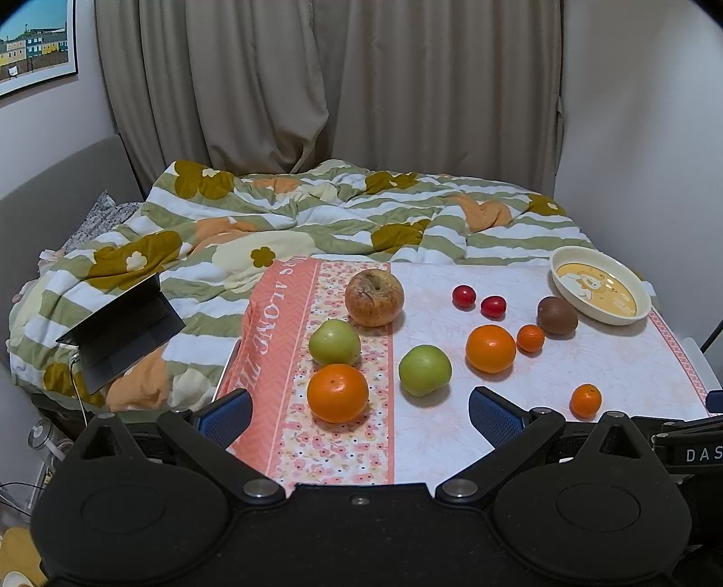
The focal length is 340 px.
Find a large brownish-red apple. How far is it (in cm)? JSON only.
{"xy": [375, 294], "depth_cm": 38.8}
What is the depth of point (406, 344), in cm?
40.1
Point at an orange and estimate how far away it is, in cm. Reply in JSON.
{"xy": [337, 394], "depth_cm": 30.0}
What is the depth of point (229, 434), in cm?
12.1
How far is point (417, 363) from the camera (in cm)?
32.2
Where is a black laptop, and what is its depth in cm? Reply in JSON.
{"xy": [139, 320], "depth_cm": 71.6}
